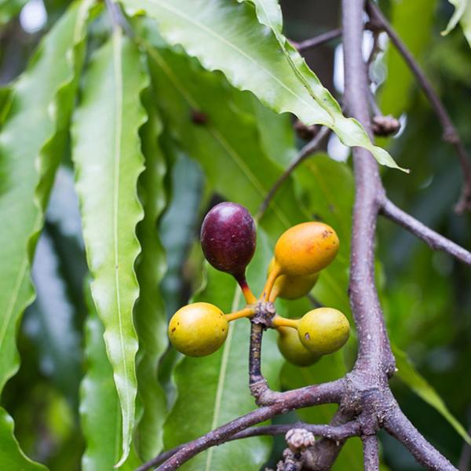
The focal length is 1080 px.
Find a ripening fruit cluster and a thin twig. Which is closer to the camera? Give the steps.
Ripening fruit cluster: pixel (280, 283), depth ≈ 33.8 cm
Thin twig: pixel (274, 432), depth ≈ 30.6 cm
Comparison: 30.6 < 33.8
Closer: thin twig
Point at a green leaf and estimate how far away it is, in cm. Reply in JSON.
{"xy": [113, 202], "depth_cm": 36.9}
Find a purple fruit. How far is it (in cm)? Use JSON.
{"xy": [228, 238], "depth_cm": 31.8}
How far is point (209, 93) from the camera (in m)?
0.462
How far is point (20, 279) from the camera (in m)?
0.391
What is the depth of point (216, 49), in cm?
36.1
